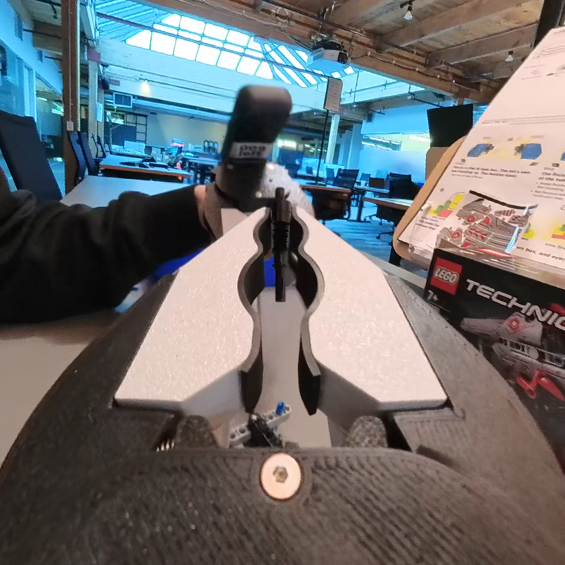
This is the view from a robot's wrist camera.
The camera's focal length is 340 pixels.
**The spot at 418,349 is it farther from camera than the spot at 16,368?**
No.

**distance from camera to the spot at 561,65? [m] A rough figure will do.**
0.46 metres.

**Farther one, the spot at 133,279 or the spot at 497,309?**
The spot at 133,279.

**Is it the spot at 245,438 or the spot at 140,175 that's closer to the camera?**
The spot at 245,438.

